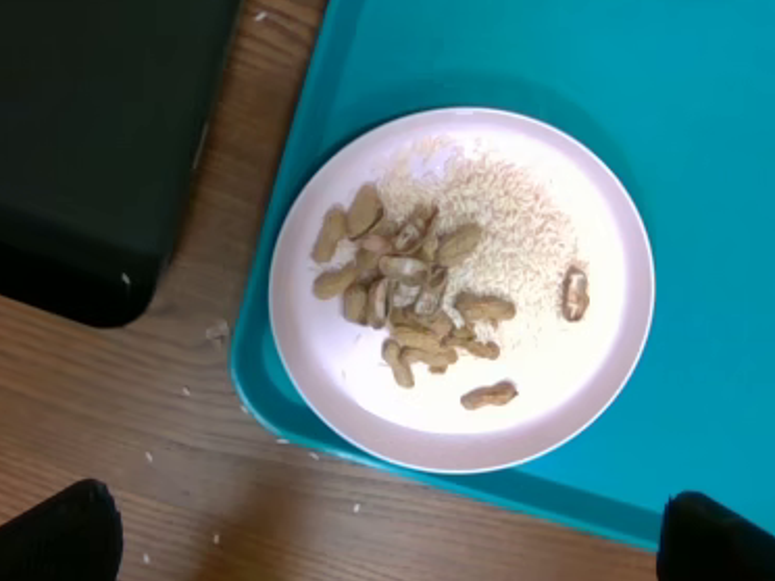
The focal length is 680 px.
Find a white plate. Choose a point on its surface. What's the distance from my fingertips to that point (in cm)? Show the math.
Where the fingertips would meet: at (385, 518), depth ≈ 9.5 cm
White plate: at (423, 434), depth ≈ 36.3 cm
Forward = object depth - fingertip depth = 36.3 - 9.5 = 26.8 cm
Right of the fingertips ≈ 1.8 cm
Down from the fingertips ≈ 5.0 cm
Distance = √(forward² + right² + down²) = √(26.8² + 1.8² + 5.0²) = 27.3 cm
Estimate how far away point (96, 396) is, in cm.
36.9
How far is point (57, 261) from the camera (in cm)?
34.5
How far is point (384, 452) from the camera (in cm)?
35.5
